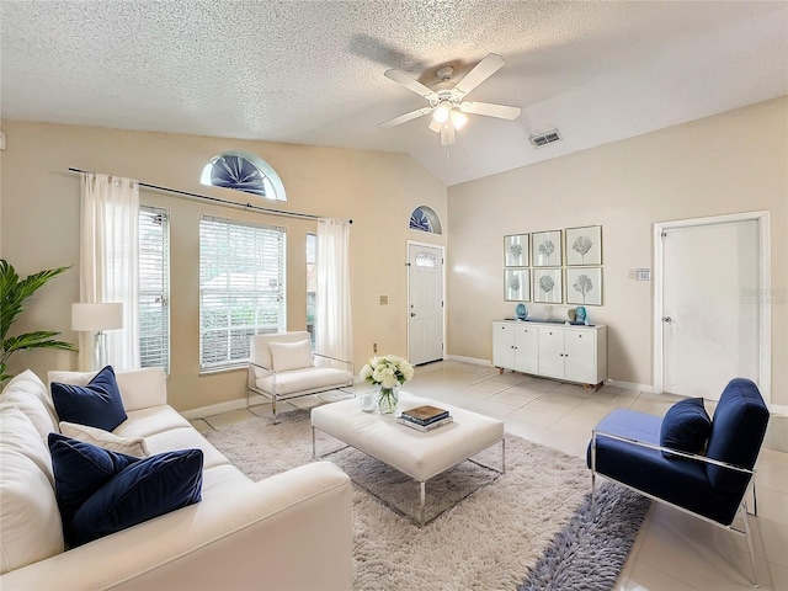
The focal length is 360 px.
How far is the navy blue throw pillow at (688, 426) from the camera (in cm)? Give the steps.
Endpoints: (689, 397), (690, 454)
Actual size ~ 30.4 cm
Size in the image = sqrt((690 - 689)**2 + (454 - 397)**2) = 57 px
Depth = focal length * actual size / size in the image = 360 * 30.4 / 57 = 192.0 cm
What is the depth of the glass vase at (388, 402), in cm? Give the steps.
Endpoints: (387, 388), (387, 414)
Actual size ~ 18.6 cm
Size in the image = 414 - 388 = 26 px
Depth = focal length * actual size / size in the image = 360 * 18.6 / 26 = 257.5 cm
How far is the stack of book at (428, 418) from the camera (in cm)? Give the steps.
Endpoints: (402, 424), (449, 411)
Actual size ~ 32.1 cm
Size in the image = sqrt((449 - 402)**2 + (424 - 411)**2) = 49 px
Depth = focal length * actual size / size in the image = 360 * 32.1 / 49 = 235.8 cm
